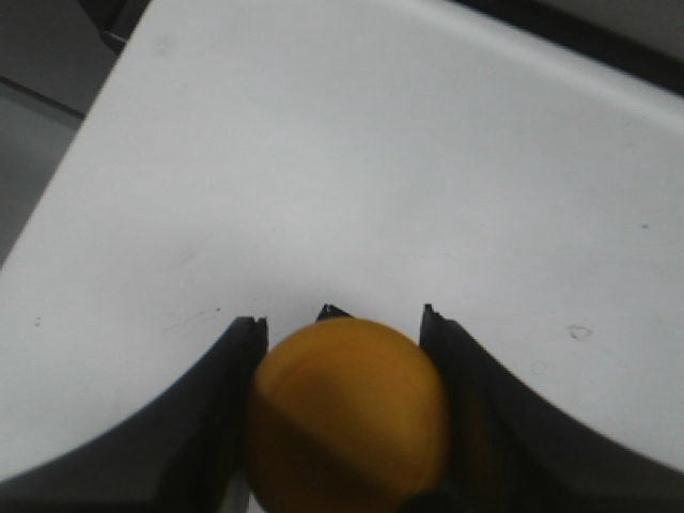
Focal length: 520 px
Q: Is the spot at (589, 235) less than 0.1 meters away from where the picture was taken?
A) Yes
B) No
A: B
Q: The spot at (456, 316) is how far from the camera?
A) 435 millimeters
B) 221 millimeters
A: B
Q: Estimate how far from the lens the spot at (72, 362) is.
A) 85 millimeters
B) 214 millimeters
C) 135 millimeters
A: B
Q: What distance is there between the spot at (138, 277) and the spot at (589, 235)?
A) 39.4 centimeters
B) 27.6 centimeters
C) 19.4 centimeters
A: C
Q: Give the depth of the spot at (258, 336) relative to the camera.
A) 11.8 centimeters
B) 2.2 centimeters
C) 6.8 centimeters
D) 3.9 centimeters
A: A
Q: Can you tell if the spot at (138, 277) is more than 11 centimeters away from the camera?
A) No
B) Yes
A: B
